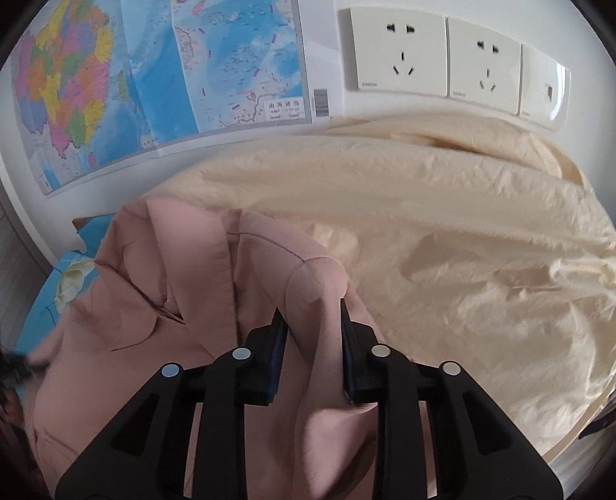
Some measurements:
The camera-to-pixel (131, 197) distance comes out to 299 mm.
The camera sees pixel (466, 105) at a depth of 146 mm.
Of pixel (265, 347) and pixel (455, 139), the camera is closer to pixel (265, 347).
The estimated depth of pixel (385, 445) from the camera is 41 mm.
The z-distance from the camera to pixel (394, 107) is 168 mm.
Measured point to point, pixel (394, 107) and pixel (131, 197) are 385 mm apart.
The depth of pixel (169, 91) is 173 mm.
